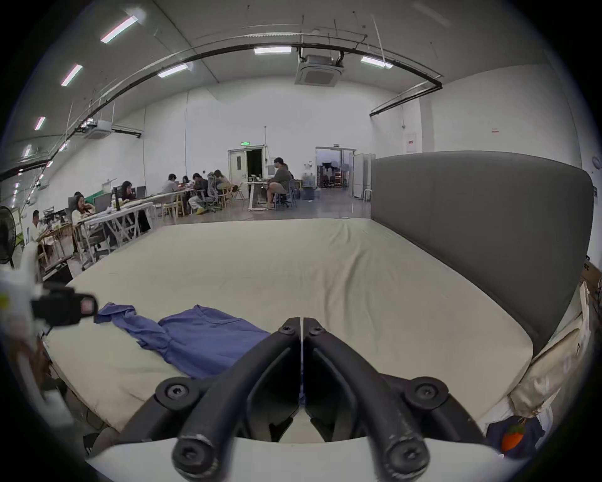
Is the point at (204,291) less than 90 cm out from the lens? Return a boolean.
True
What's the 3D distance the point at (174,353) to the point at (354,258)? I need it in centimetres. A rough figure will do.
My estimate is 71 cm.
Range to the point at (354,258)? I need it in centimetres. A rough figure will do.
The depth is 74 cm.
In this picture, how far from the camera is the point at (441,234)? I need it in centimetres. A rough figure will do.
Depth: 65 cm.
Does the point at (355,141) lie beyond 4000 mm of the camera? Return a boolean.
True
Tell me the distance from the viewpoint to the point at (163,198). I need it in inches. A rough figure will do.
Approximately 82 in.
